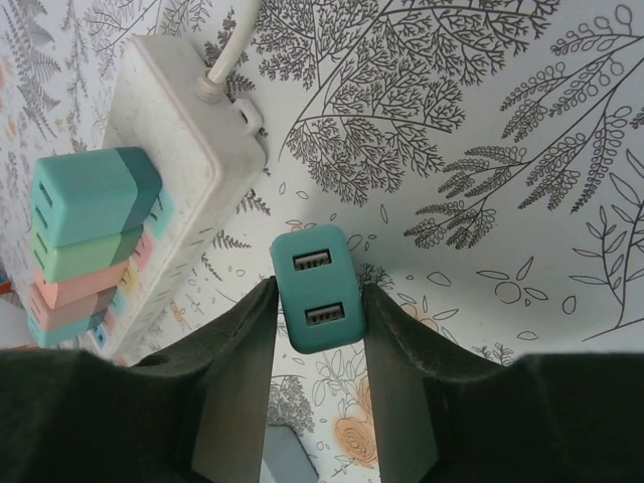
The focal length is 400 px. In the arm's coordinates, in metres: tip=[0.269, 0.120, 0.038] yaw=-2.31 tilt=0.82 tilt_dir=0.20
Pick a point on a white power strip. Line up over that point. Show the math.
White power strip: pixel (171, 131)
Where the gripper would land: (361, 266)
Gap right in the picture ≈ -0.080 m
Gap up in the picture ≈ 0.052 m
Picture right, in the arm's axes = (cos(yaw), sin(yaw)) = (cos(-2.31), sin(-2.31)) = (-0.674, -0.739)
Picture up, in the arm's axes = (-sin(yaw), cos(yaw)) = (0.739, -0.674)
Move = gap right × picture right + gap up × picture up = -0.080 × (-0.674, -0.739) + 0.052 × (0.739, -0.674) = (0.092, 0.024) m
Target = tip + move = (0.269, 0.120) + (0.092, 0.024) = (0.361, 0.144) m
Distance to move = √(0.092² + 0.024²) = 0.095 m
Lined up before the move (within 0.02 m)? 0.095 ≥ 0.02, so no
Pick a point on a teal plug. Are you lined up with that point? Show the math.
Teal plug: pixel (315, 287)
Where the gripper would land: (361, 266)
Gap right in the picture ≈ 0.008 m (measured in the arm's xy plane; from this camera angle, the point appears left of the landing spot)
Gap up in the picture ≈ 0.010 m (measured in the arm's xy plane; from this camera angle, the point appears below the landing spot)
Picture right, in the arm's axes = (cos(yaw), sin(yaw)) = (cos(-2.31), sin(-2.31)) = (-0.674, -0.739)
Picture up, in the arm's axes = (-sin(yaw), cos(yaw)) = (0.739, -0.674)
Move = gap right × picture right + gap up × picture up = 0.008 × (-0.674, -0.739) + 0.010 × (0.739, -0.674) = (0.002, -0.013) m
Target = tip + move = (0.269, 0.120) + (0.002, -0.013) = (0.271, 0.107) m
Distance to move = √(0.002² + (-0.013)²) = 0.013 m
Lined up (within 0.02 m)? 0.013 < 0.02, so yes
